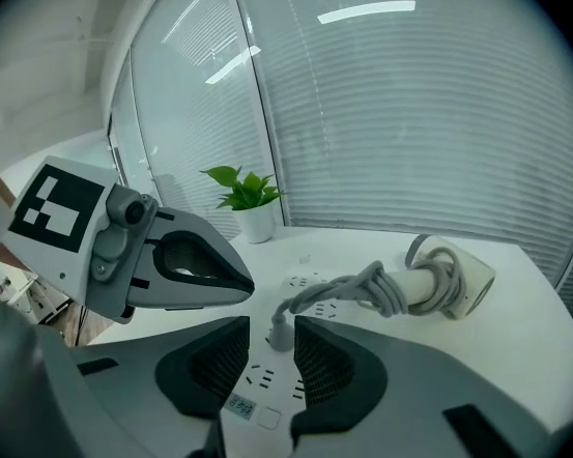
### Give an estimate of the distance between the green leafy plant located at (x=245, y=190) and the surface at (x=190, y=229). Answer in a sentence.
Measured point to point, the green leafy plant located at (x=245, y=190) and the surface at (x=190, y=229) are 25.1 cm apart.

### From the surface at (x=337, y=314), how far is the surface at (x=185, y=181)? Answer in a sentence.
In the real scene, the surface at (x=337, y=314) and the surface at (x=185, y=181) are separated by 92.8 cm, point to point.

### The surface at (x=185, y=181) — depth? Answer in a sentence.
Relative to the camera, the surface at (x=185, y=181) sits at a depth of 75.5 cm.

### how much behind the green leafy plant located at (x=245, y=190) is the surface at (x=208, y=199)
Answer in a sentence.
Taking the green leafy plant located at (x=245, y=190) as the reference, the surface at (x=208, y=199) is farther away by 36.2 cm.

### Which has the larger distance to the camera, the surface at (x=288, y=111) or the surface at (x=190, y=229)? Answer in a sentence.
Between the surface at (x=288, y=111) and the surface at (x=190, y=229), the greater distance from the camera belongs to the surface at (x=288, y=111).

